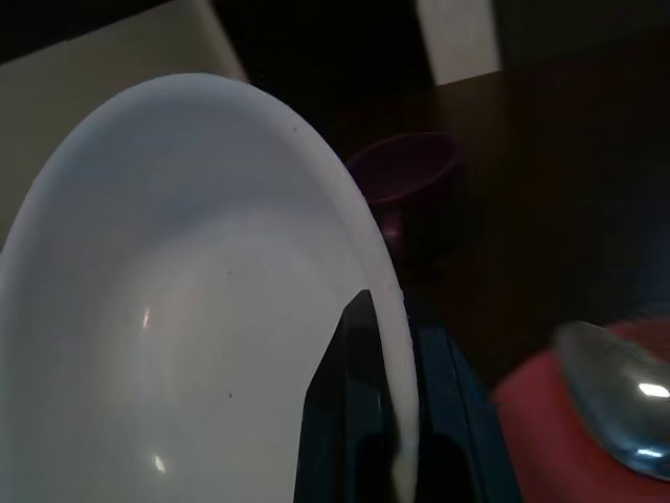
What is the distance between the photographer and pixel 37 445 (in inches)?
5.27

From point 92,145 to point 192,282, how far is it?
5.0cm

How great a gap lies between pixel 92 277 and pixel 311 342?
8.0 centimetres

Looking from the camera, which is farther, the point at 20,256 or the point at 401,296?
the point at 20,256

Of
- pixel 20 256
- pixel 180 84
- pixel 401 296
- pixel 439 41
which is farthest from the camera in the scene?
pixel 439 41

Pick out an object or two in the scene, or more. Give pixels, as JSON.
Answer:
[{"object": "spoon", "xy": [616, 409]}]

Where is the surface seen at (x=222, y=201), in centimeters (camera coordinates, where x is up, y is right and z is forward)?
(1.4, -3.5, 13.1)

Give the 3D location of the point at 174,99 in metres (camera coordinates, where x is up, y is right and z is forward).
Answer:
(0.035, -0.039, 0.103)

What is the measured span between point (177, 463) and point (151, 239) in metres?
0.072

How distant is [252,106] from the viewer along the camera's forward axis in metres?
0.089

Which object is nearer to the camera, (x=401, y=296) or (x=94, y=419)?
(x=401, y=296)

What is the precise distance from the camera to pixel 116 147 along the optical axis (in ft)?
0.393

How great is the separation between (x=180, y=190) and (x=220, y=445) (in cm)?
7.9

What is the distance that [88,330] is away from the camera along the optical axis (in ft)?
0.478

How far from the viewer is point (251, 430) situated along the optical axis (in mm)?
125

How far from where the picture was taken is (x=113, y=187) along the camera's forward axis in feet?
0.429

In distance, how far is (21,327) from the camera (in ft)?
0.448

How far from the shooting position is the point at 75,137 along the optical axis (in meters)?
0.117
